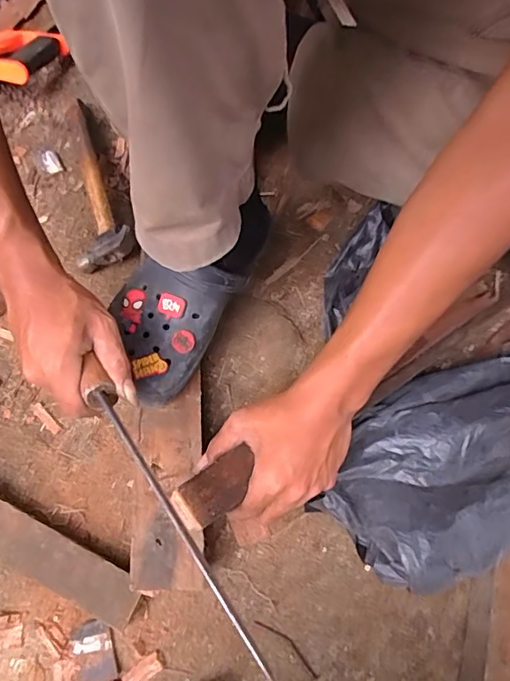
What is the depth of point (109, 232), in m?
0.599
